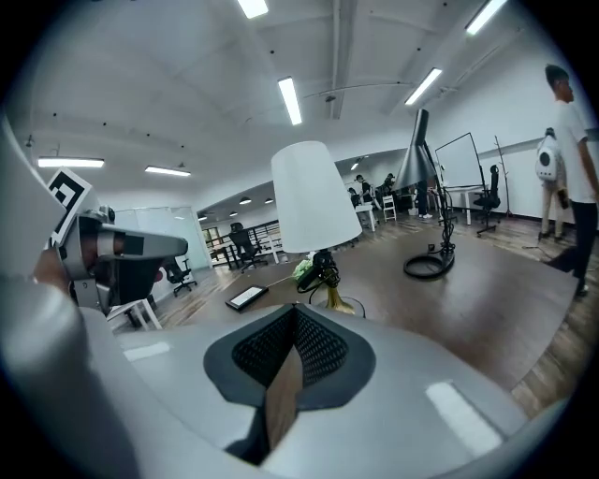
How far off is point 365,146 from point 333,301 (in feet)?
14.496

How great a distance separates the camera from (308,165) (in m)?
0.193

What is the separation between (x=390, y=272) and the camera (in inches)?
16.02

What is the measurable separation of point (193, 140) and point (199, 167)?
120.5 cm

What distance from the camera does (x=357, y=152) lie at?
342.6cm

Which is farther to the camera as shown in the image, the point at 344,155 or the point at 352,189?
the point at 352,189

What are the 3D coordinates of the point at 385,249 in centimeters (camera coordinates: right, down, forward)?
(40.0, 5.9, 59.4)

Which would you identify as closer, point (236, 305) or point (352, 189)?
point (236, 305)

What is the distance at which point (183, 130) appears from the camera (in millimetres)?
2051

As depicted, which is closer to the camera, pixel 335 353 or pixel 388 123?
pixel 335 353

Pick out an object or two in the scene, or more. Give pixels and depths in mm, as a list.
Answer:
- lamp (314, 196): 193 mm

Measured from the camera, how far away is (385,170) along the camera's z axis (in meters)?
4.138

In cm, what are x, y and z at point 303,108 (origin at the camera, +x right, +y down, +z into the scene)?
(11.9, -295.1, 261.9)

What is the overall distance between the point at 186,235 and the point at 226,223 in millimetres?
1438

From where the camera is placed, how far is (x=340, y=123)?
315.7 cm

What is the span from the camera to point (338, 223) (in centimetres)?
19.2

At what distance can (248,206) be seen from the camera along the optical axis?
4621 mm

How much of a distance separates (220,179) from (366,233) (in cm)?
450.8
